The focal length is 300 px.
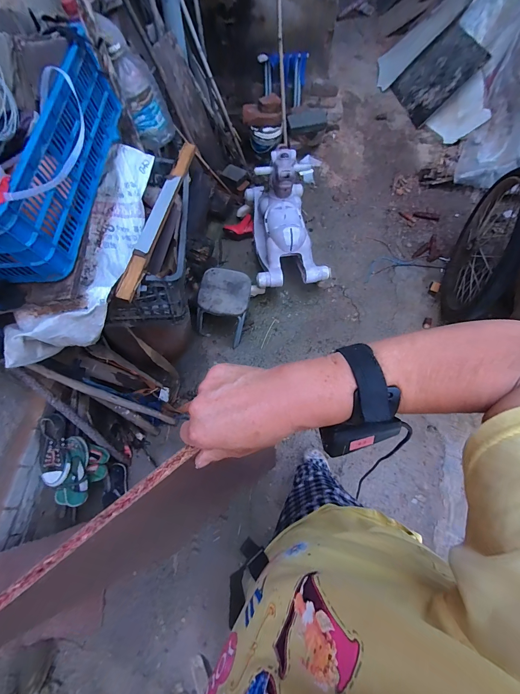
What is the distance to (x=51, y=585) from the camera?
0.988 meters

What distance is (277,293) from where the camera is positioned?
5.268 feet

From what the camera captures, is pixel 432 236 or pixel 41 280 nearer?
pixel 41 280

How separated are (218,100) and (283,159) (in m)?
0.728

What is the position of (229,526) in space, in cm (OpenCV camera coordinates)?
(-12.1, 71.8, 118.2)

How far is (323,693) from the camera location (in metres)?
0.169

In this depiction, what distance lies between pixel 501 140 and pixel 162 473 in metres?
2.477

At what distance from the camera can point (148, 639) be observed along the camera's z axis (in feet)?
3.428

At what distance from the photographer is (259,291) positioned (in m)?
1.520

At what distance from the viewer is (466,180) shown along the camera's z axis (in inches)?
71.27

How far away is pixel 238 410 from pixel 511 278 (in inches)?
51.99

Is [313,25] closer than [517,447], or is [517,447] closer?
[517,447]

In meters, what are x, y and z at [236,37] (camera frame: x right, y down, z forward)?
(-0.128, -1.666, 1.593)

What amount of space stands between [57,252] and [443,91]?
255.7cm

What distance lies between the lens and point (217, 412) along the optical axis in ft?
0.807

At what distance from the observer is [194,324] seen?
143.8 cm

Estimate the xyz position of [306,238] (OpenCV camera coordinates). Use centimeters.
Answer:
(22.6, -52.6, 144.0)

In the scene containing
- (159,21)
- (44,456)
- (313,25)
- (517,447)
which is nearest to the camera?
(517,447)

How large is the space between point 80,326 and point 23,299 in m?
0.116

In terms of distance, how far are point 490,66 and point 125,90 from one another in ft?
7.174

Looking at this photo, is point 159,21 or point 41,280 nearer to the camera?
point 41,280

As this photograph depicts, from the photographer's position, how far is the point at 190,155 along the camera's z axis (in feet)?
2.900

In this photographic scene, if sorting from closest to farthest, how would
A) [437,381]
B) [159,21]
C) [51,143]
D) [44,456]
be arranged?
[437,381], [51,143], [44,456], [159,21]
